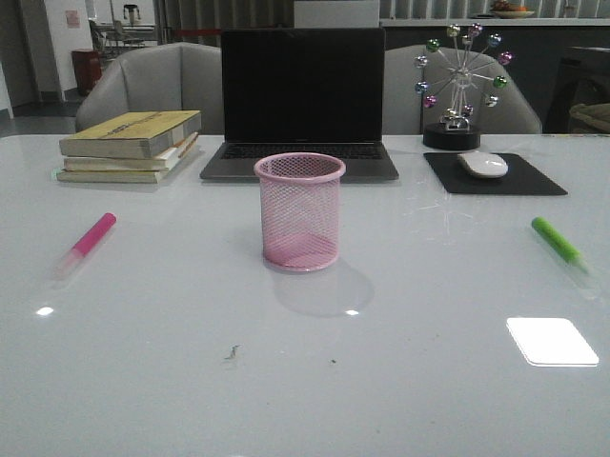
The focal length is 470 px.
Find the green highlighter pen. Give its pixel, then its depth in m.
(540, 226), 0.525 m
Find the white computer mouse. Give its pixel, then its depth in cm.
(479, 165), 70.4 cm
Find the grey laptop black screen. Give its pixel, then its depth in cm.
(317, 90), 87.4 cm
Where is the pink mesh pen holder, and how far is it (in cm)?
(301, 191), 42.9 cm
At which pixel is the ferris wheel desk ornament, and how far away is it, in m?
(465, 54), 0.851 m
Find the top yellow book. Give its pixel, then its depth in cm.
(115, 137), 70.2 cm
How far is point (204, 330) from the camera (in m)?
0.38
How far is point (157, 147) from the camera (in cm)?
70.9
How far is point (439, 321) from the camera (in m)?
0.40
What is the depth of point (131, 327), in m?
0.39
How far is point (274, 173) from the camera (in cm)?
49.4
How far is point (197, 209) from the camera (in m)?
0.62
